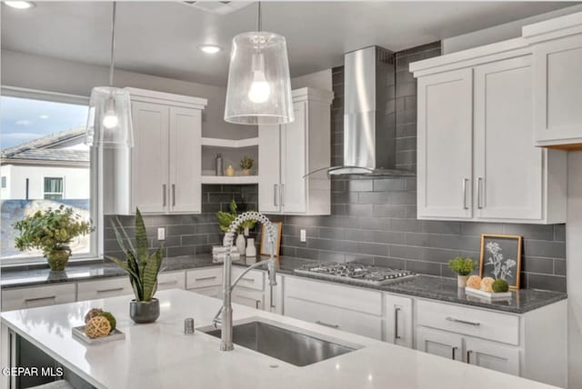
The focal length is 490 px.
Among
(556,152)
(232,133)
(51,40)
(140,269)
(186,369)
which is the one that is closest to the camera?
(186,369)

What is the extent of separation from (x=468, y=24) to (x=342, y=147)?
1478 mm

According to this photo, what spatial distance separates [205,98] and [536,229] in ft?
10.8

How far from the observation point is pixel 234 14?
3.13 meters

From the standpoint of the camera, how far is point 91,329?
2.03m

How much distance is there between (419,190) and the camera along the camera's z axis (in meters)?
3.40

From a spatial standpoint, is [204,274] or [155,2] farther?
[204,274]

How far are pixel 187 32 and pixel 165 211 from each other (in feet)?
5.30

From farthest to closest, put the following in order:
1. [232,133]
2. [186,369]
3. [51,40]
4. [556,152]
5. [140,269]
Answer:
[232,133]
[51,40]
[556,152]
[140,269]
[186,369]

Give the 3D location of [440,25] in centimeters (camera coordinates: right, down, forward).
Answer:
(100, -113, 328)

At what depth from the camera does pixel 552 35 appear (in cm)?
263

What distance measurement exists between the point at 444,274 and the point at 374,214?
770 mm

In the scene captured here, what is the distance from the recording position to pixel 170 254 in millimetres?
4688

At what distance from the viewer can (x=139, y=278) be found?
2328mm

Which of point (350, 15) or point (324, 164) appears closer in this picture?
point (350, 15)

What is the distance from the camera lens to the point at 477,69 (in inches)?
122

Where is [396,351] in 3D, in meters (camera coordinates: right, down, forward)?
(0.41, 0.61, 1.90)

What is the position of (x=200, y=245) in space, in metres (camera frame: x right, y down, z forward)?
(-0.91, 0.52, 4.91)

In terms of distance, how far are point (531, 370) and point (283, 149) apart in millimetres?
2569

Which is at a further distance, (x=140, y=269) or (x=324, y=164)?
(x=324, y=164)

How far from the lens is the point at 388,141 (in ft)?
12.5

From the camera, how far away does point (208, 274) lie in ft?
14.1

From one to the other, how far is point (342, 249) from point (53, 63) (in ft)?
9.41
